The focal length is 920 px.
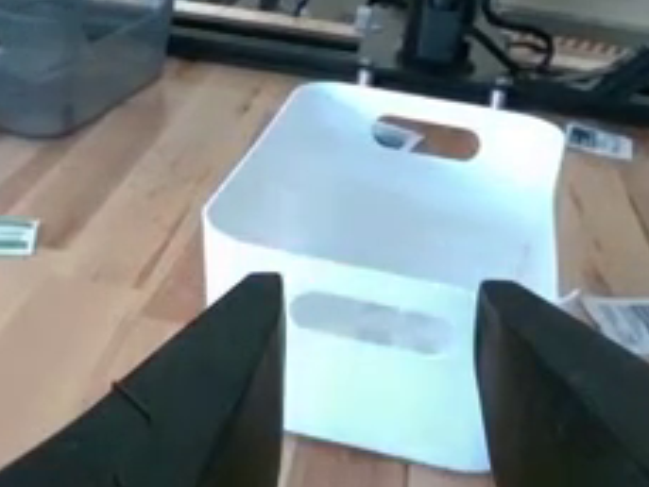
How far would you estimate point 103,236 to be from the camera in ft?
1.57

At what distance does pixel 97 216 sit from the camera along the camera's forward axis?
49.8 cm

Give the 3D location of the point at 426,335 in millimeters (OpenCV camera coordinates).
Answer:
(36, 32, 328)

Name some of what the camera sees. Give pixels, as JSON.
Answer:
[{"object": "tray", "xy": [395, 256]}]

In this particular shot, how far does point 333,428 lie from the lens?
35.2 cm

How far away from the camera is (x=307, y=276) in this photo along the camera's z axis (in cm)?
31.7

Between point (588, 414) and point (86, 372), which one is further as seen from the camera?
point (86, 372)

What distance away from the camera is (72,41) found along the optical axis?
21.93 inches

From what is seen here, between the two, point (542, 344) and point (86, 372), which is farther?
point (86, 372)

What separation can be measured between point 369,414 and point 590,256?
23.0cm

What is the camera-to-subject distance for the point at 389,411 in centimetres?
34.3

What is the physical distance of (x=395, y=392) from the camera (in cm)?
33.7

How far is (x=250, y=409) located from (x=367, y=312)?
0.25 meters

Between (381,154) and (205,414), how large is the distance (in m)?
0.44

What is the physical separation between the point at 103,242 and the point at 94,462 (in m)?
0.42

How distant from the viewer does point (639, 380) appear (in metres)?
0.08

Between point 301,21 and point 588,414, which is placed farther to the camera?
point 301,21

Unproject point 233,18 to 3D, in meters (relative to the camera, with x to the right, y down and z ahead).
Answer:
(-0.082, -0.204, 0.817)
